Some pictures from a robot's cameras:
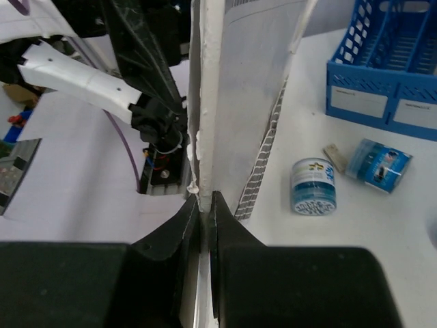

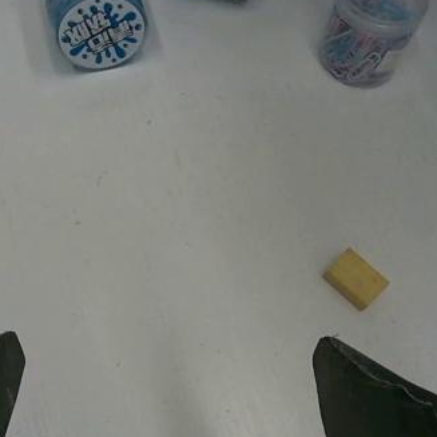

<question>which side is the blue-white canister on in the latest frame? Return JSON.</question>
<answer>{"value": "left"}</answer>
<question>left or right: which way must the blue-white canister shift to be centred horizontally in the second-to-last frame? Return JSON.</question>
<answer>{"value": "left"}</answer>
